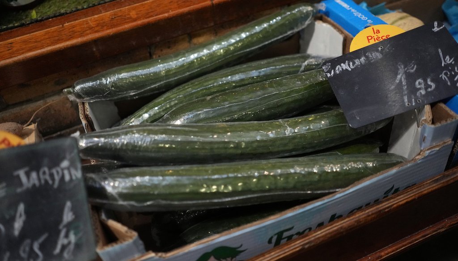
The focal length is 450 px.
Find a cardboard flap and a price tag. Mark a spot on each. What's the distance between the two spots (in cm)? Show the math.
Cardboard flap: at (320, 37), depth: about 65.0 cm
Price tag: at (374, 35), depth: about 55.3 cm
Offset across the image: about 5.0 cm
Depth offset = 65.0 - 55.3 = 9.7 cm
Straight-line distance = sqrt(offset across the image^2 + depth offset^2) = sqrt(5.0^2 + 9.7^2) = 10.9 cm
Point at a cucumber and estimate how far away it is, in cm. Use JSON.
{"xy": [231, 183], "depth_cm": 44.1}
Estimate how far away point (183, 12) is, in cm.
59.6
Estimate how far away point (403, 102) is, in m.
0.485
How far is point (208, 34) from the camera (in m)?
0.651
